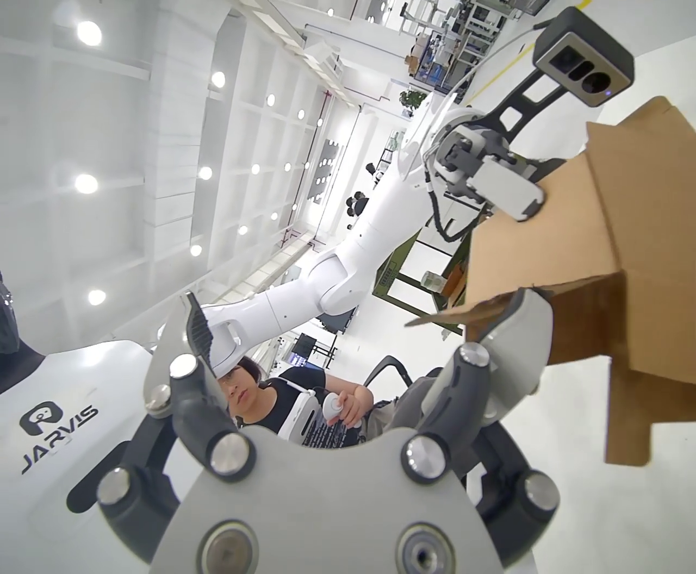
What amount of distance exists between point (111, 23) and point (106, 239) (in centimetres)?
283.6

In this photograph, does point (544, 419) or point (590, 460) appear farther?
point (544, 419)

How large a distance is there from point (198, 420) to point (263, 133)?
6.243 meters

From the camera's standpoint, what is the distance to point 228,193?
5.118 metres

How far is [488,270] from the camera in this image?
160 millimetres

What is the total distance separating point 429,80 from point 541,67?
506.8 centimetres

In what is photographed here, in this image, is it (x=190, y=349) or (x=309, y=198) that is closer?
(x=190, y=349)

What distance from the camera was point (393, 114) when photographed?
5695mm

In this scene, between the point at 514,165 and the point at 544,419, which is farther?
the point at 544,419

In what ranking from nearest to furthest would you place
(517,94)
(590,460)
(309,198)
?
1. (517,94)
2. (590,460)
3. (309,198)

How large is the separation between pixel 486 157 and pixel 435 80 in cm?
512.7

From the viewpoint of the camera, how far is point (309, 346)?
213.98 inches

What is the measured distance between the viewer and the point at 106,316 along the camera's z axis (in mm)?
4058

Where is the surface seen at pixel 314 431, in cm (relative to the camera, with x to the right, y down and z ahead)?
(-8.6, 47.4, 76.9)

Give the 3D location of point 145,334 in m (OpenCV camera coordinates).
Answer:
(-3.718, 1.105, 4.732)

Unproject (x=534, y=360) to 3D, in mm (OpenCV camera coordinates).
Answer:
(61, 27, 78)

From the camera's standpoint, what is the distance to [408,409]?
2.051 ft

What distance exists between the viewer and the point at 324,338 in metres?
5.572

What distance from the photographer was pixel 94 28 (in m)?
2.595

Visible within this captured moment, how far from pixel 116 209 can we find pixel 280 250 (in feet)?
12.337

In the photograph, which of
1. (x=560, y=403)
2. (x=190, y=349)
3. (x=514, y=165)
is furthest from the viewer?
(x=560, y=403)

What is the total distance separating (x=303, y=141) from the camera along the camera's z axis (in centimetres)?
642.7

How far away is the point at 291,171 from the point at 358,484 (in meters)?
7.122
